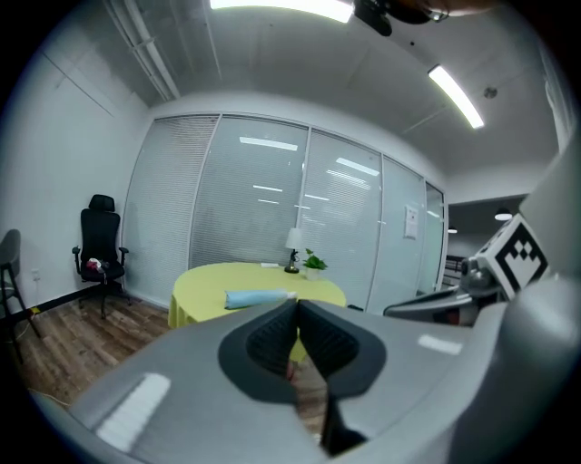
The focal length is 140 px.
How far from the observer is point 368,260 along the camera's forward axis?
1550mm

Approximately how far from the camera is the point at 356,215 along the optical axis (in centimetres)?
151.9

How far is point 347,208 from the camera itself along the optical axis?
149.6cm

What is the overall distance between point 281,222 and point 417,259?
2219 millimetres

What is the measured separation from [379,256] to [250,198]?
5.545 feet

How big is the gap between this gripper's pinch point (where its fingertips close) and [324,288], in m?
0.795

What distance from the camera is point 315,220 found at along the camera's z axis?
4.684 feet

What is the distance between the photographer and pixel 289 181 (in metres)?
1.383

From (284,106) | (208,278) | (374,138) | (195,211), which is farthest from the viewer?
(374,138)

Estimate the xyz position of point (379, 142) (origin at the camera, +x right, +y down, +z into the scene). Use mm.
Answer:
(1269, -1320, 1614)

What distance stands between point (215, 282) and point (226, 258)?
0.656m

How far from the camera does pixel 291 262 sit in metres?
1.136

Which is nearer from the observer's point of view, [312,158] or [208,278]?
[208,278]

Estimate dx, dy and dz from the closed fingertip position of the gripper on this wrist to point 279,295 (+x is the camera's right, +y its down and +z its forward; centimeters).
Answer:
(-6.9, 23.1, 46.0)

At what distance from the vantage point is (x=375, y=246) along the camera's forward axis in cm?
157.0

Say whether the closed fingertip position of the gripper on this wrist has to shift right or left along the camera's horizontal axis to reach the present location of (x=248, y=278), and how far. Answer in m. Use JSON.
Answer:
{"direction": "left", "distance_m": 0.289}

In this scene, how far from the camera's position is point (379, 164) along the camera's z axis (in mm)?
1599

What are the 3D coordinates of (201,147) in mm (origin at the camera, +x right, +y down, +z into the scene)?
(-1004, -936, 1204)

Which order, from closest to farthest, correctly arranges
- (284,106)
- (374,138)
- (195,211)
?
(195,211) < (284,106) < (374,138)

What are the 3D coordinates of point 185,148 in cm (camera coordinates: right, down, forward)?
(-121.1, -94.8, 116.6)

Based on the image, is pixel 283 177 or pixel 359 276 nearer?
pixel 283 177

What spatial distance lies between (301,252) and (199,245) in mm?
1050

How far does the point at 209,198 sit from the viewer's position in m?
1.234

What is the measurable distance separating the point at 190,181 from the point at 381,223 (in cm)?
228.9

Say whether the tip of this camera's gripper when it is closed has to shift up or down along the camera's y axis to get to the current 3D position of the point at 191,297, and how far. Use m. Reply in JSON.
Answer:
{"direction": "down", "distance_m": 0.219}

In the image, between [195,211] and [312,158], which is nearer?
[195,211]

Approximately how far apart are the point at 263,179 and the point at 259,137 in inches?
20.72
